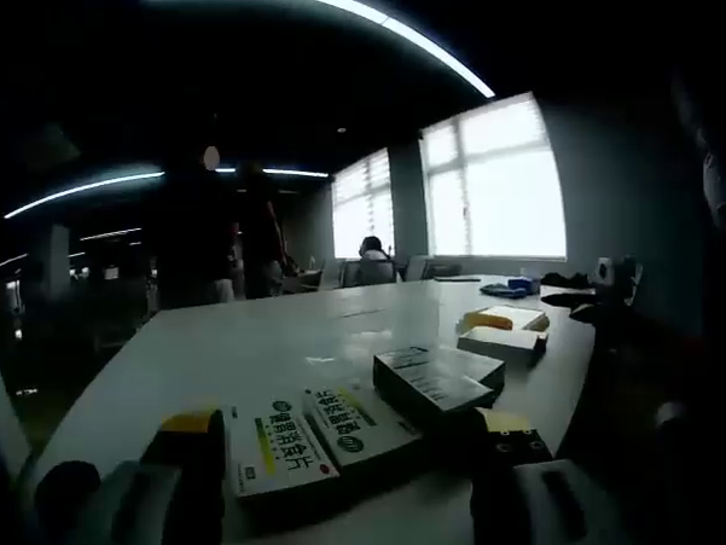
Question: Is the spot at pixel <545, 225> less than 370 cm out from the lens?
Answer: Yep

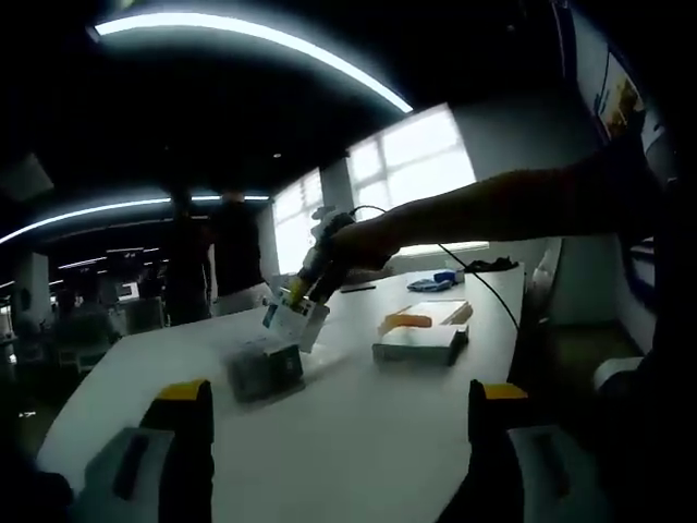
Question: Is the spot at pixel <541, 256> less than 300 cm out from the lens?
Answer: Yep

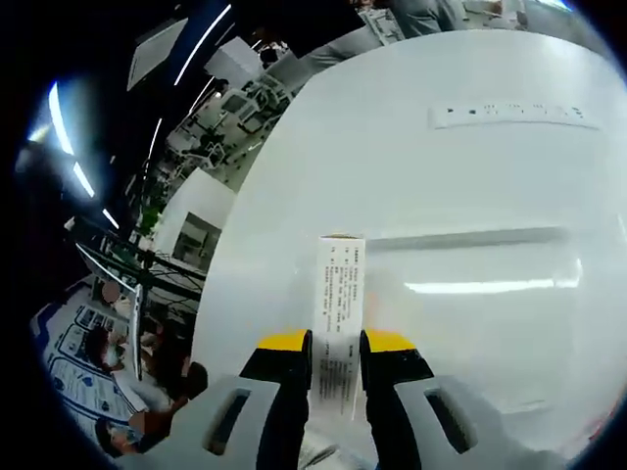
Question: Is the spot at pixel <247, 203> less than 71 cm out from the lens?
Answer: Yep

